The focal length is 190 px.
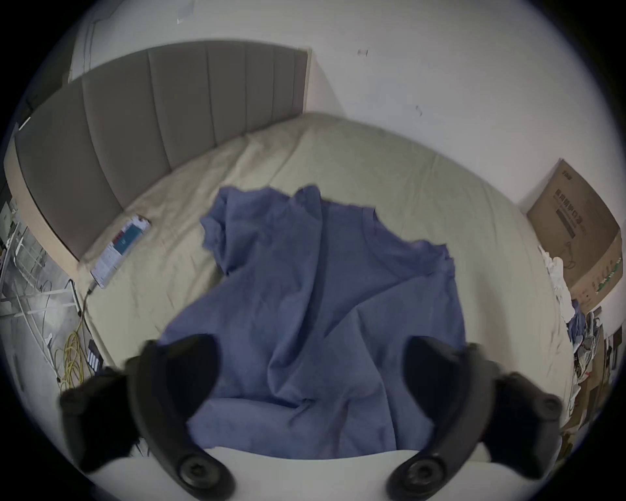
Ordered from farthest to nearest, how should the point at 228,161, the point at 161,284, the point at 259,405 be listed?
the point at 228,161, the point at 161,284, the point at 259,405

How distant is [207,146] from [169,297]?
0.455m

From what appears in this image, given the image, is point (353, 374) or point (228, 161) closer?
point (353, 374)

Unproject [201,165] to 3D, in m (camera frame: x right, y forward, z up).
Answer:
(-0.275, 0.373, 0.212)

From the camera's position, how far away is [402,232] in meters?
0.298

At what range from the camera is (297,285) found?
0.675ft

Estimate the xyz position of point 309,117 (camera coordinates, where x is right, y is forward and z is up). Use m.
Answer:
(-0.017, 0.736, 0.638)

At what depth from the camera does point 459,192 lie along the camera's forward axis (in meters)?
0.452

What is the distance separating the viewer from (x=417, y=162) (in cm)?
52.7

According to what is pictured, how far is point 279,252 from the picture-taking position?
23.0 centimetres

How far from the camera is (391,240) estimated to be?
0.275 m

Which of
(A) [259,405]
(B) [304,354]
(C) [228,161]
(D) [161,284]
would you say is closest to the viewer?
(A) [259,405]

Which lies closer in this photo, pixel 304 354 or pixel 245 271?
pixel 304 354

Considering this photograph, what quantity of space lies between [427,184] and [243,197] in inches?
18.68

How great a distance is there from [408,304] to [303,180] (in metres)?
0.292

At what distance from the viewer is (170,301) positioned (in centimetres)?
17.8

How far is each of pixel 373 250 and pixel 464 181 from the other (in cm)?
64.2

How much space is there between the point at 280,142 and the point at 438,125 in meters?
0.792

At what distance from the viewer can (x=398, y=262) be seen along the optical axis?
0.835 feet

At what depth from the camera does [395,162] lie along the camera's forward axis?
488 millimetres

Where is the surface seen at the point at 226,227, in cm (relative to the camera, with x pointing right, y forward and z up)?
(-11.9, 23.5, 3.3)

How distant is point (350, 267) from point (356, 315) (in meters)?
0.072

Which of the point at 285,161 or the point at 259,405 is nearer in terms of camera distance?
the point at 259,405
